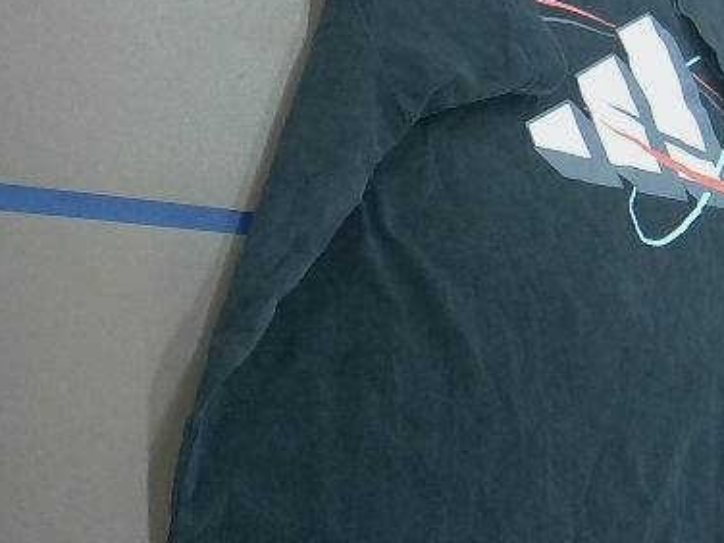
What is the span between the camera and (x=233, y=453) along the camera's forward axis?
33.6 centimetres

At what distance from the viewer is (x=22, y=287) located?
30.6 centimetres

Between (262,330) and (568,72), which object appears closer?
(262,330)

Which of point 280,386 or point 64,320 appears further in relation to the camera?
point 280,386

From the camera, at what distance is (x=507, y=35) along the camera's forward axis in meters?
0.451

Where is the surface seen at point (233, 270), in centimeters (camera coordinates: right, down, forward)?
(-5.1, 0.0, 35.3)

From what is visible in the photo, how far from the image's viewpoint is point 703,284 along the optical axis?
1.641ft

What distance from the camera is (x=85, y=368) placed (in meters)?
0.313

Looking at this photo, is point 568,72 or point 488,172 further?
point 568,72

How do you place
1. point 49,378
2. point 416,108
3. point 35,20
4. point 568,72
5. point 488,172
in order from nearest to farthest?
point 49,378
point 35,20
point 416,108
point 488,172
point 568,72

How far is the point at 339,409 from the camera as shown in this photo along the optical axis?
1.195 feet

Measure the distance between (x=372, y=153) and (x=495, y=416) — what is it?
0.128 meters

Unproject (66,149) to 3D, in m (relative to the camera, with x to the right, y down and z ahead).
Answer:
(-0.110, -0.045, 0.324)

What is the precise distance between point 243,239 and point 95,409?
0.089m

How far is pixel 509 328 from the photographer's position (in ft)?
1.377

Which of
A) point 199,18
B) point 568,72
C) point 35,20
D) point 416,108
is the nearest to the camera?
point 35,20

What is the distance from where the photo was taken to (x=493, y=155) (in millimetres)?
439

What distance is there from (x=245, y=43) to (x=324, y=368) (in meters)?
0.142

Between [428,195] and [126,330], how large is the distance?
0.512 feet

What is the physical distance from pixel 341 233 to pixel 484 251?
0.253 feet

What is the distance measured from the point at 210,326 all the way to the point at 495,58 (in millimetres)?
202

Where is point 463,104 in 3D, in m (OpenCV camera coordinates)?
(0.048, -0.079, 0.422)

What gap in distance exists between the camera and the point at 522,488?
40.5 centimetres
